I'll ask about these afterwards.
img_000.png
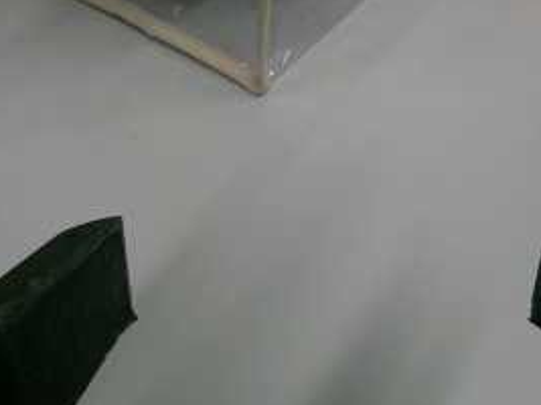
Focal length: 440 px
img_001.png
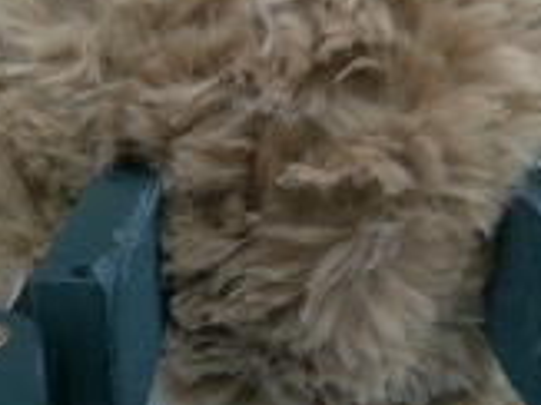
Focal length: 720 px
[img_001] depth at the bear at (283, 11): 3 inches
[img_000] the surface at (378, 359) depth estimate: 7 inches
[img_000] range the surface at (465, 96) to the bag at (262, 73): 5 inches
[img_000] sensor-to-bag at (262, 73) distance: 10 inches
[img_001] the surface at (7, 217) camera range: 4 inches
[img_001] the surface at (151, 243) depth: 3 inches
